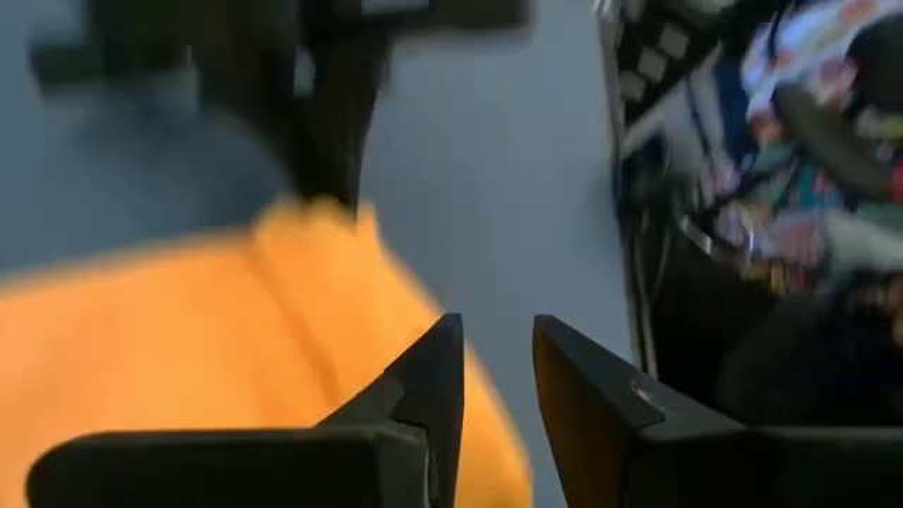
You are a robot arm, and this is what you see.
How far is the cloth @ (227, 330) from my fingertips? (Unit: cm) No need to be exact. Digits only.
12
